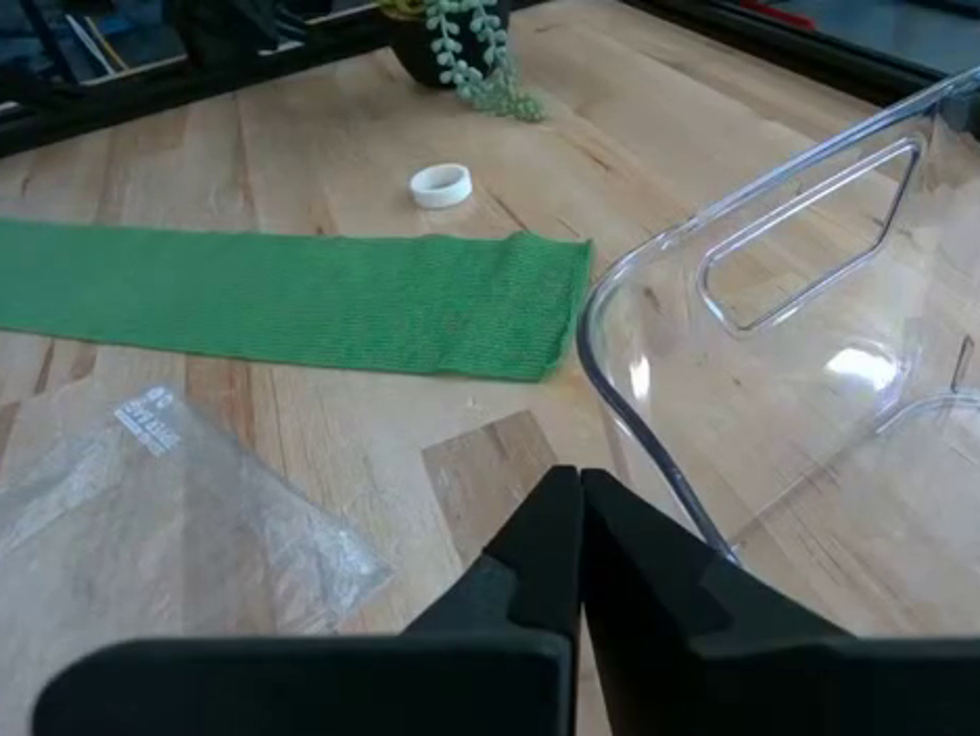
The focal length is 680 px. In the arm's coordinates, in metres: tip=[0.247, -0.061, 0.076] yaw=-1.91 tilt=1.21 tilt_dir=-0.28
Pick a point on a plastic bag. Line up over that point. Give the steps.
Plastic bag: pixel (151, 536)
Where the gripper would land: (613, 723)
Offset right in the picture ≈ -0.157 m
Offset up in the picture ≈ 0.072 m
Picture right, in the arm's axes = (cos(yaw), sin(yaw)) = (cos(-1.91), sin(-1.91)) = (-0.333, -0.943)
Picture up, in the arm's axes = (-sin(yaw), cos(yaw)) = (0.943, -0.333)
Move = offset right * picture right + offset up * picture up = -0.157 * (-0.333, -0.943) + 0.072 * (0.943, -0.333) = (0.120, 0.124) m
Goal = tip + move = (0.247, -0.061) + (0.120, 0.124) = (0.367, 0.063) m
Length of the move = sqrt(0.120^2 + 0.124^2) = 0.173 m
Already lined up (within 0.02 m)? 0.173 >= 0.02, so no
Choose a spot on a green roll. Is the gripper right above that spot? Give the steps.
Green roll: pixel (433, 304)
Where the gripper would land: (613, 723)
Offset right in the picture ≈ -0.065 m
Offset up in the picture ≈ 0.189 m
Picture right, in the arm's axes = (cos(yaw), sin(yaw)) = (cos(-1.91), sin(-1.91)) = (-0.333, -0.943)
Picture up, in the arm's axes = (-sin(yaw), cos(yaw)) = (0.943, -0.333)
Move = offset right * picture right + offset up * picture up = -0.065 * (-0.333, -0.943) + 0.189 * (0.943, -0.333) = (0.200, -0.002) m
Goal = tip + move = (0.247, -0.061) + (0.200, -0.002) = (0.447, -0.063) m
Length of the move = sqrt(0.200^2 + (-0.002)^2) = 0.200 m
Lined up (within 0.02 m)? 0.200 >= 0.02, so no
